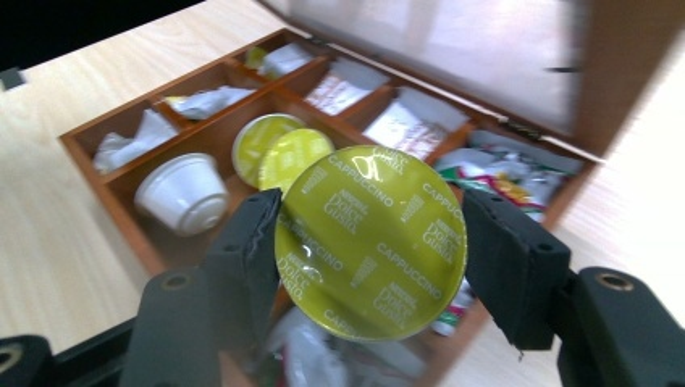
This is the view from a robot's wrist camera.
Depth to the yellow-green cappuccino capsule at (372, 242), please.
around 8.6 cm
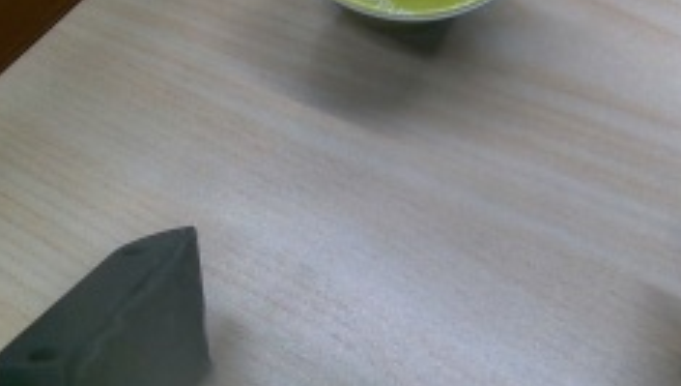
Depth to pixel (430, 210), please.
around 11.4 cm
